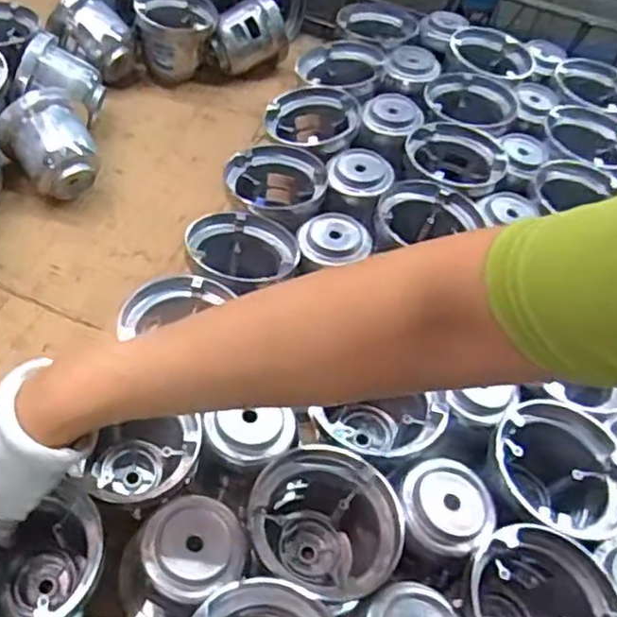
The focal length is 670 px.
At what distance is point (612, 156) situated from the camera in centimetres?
73.5

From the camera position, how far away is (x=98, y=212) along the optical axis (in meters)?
0.66

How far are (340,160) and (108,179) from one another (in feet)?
0.80

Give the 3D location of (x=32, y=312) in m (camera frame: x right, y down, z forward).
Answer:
(-0.245, 0.003, 0.567)

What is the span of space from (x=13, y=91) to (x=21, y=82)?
0.02m

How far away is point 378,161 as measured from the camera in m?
0.65

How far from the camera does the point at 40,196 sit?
2.128 ft

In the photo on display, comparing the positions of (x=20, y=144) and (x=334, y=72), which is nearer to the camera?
(x=20, y=144)

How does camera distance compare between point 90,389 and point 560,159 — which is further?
point 560,159

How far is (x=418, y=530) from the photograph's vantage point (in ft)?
1.46

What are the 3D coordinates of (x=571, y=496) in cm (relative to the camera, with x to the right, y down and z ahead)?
(18.0, 13.2, 51.0)

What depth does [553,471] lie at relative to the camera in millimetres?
529

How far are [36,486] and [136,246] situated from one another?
32.8 centimetres

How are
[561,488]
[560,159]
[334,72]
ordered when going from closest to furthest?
1. [561,488]
2. [560,159]
3. [334,72]

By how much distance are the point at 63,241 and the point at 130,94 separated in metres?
0.25

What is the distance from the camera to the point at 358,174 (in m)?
0.63

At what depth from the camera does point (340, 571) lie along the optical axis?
480mm

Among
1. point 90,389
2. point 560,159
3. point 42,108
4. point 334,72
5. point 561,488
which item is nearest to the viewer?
point 90,389

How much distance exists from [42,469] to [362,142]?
47.3 cm

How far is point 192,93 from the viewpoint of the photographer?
2.631 ft

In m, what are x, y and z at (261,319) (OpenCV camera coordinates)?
(-0.025, 0.005, 0.335)

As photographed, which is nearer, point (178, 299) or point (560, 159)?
point (178, 299)

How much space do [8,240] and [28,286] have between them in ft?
0.20
